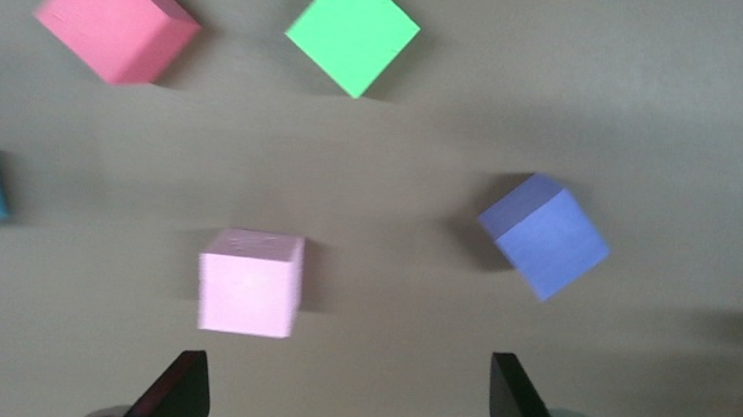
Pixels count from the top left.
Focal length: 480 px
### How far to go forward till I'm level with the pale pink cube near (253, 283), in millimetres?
That'd be 177 millimetres.

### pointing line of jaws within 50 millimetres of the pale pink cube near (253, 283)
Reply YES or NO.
NO

